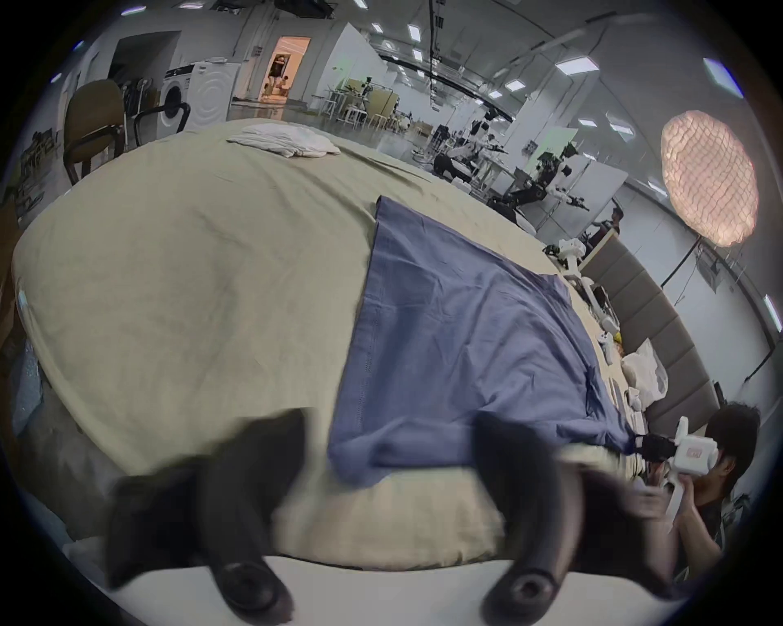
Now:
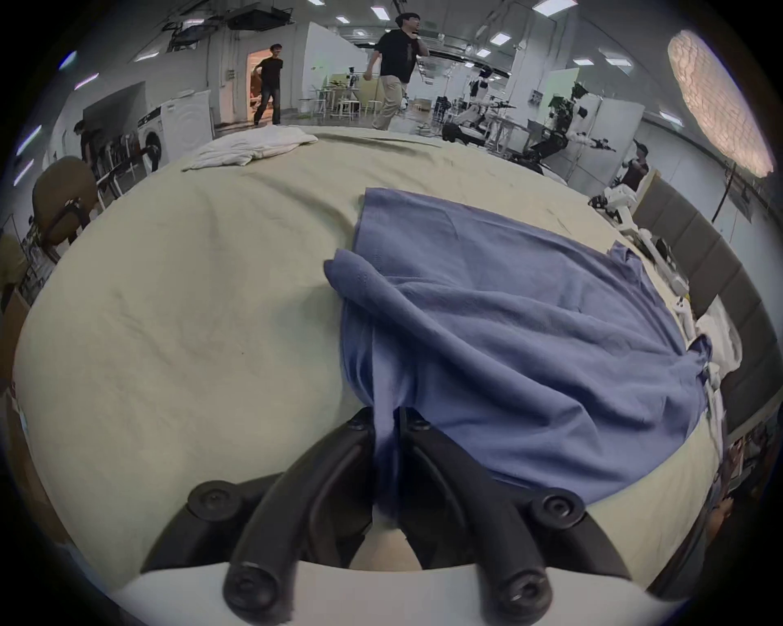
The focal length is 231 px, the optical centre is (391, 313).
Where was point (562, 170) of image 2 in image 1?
[536, 218]
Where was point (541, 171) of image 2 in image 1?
[514, 216]
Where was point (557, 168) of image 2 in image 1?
[531, 216]
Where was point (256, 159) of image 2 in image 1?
[297, 155]
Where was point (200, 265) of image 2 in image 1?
[278, 219]
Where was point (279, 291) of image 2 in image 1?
[335, 247]
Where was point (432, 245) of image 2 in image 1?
[415, 246]
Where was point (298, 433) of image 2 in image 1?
[349, 305]
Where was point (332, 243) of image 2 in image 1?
[361, 232]
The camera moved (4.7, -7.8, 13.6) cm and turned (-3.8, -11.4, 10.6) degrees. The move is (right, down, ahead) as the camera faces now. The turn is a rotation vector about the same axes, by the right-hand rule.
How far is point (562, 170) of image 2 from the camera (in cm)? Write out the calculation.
Match in image 1: (536, 218)
Lens distortion: too large to triangulate
Depth ≈ 244.9 cm
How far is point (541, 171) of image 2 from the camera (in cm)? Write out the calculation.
Match in image 1: (514, 216)
Lens distortion: too large to triangulate
Depth ≈ 178.6 cm
